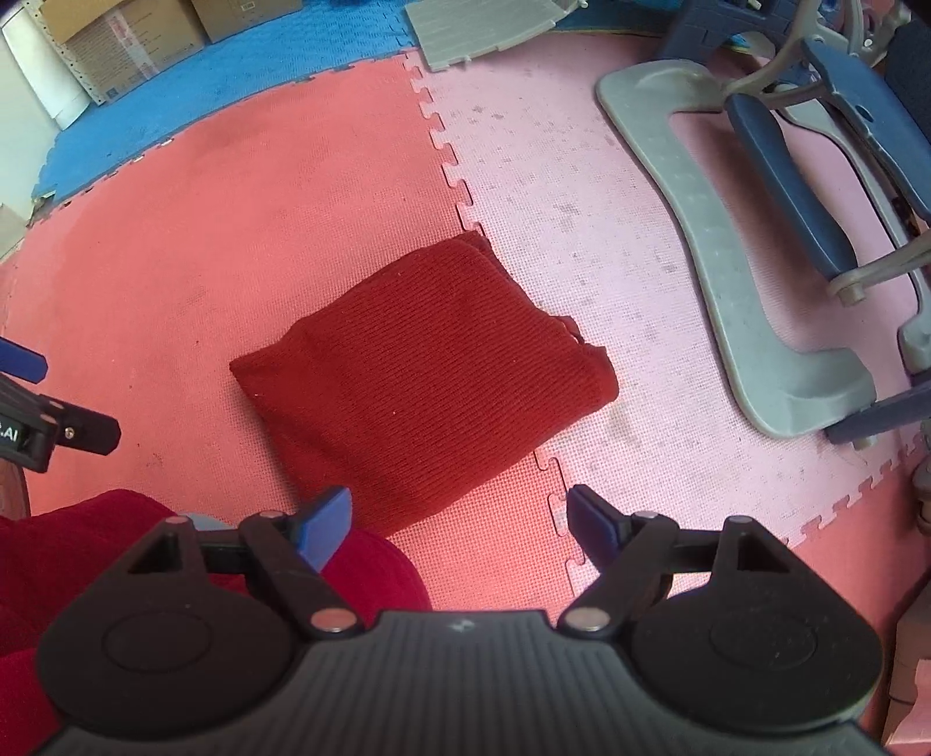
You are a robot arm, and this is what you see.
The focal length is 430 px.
(1) To pick up the red knit garment located at x=412, y=389, how wide is it across? Reply in plain English.
Solution: 317 millimeters or so.
